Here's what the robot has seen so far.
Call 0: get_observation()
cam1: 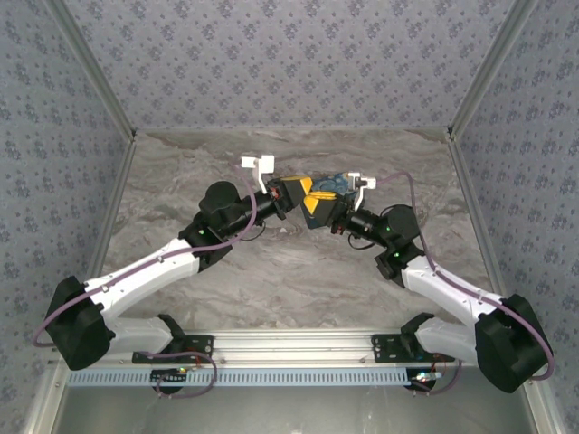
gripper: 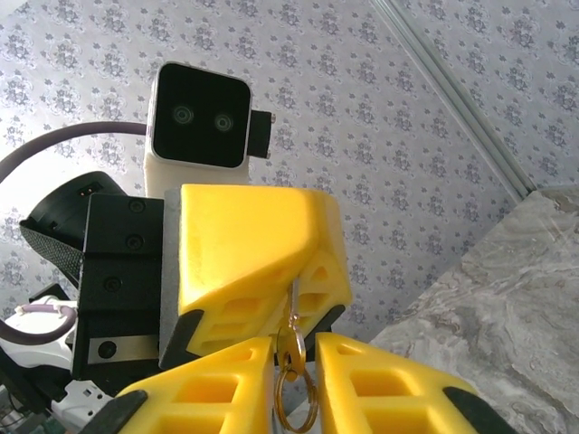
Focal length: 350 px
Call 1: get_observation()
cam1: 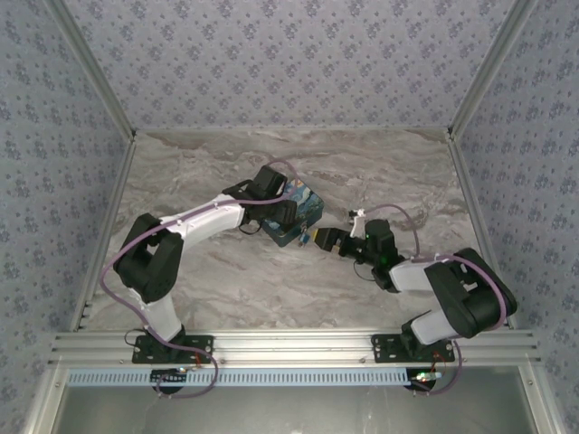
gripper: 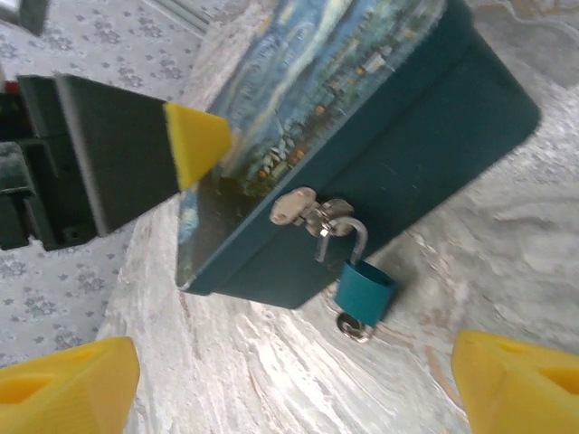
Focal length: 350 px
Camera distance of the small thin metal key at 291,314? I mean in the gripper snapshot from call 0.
That's 8.8cm.

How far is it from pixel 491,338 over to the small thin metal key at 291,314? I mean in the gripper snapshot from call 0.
Best guess: 51.9cm.

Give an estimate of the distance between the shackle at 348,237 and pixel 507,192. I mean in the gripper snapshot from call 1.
It comes to 7.0cm.

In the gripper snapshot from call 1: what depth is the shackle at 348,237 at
About 17.2cm from the camera.

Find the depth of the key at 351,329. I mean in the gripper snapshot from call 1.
17.9cm or so.

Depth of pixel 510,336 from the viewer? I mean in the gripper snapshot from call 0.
Somewhere near 47.5cm.

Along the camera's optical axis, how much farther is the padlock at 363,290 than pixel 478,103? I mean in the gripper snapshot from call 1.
Looks like 3.5cm.

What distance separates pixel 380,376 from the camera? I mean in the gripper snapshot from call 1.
Its depth is about 15.9cm.

